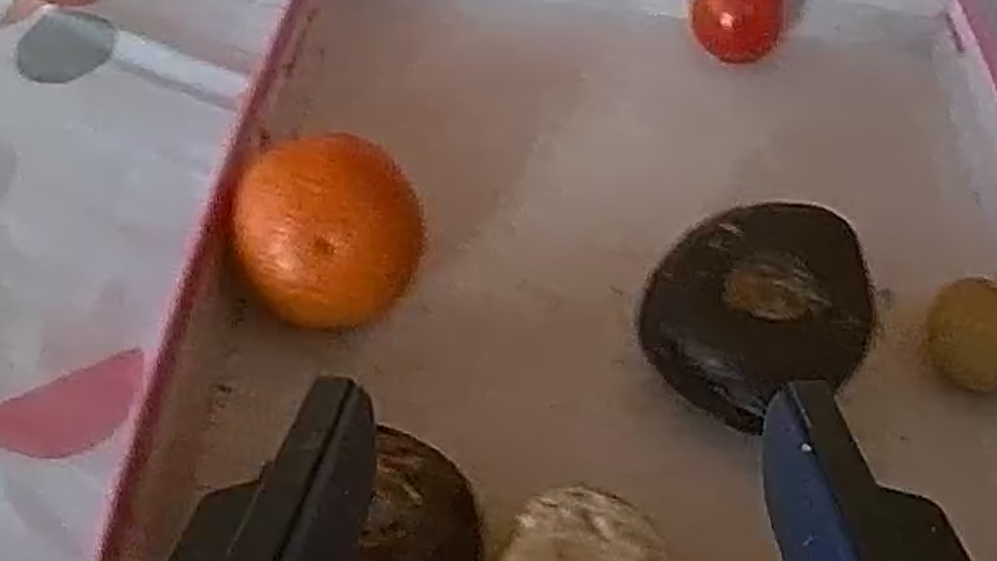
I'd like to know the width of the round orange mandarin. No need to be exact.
4 cm
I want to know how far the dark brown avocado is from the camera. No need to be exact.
19 cm
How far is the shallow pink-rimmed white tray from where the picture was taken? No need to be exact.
25 cm
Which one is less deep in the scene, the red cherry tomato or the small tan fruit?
The small tan fruit
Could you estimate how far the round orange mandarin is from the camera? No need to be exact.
18 cm
